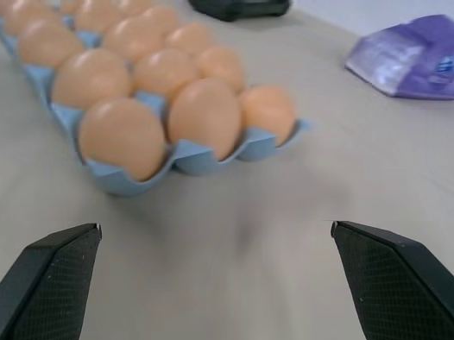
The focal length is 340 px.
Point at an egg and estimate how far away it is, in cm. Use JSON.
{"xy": [94, 75], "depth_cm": 18.2}
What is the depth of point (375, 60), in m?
0.41
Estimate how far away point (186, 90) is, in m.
0.18
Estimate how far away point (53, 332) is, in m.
0.07
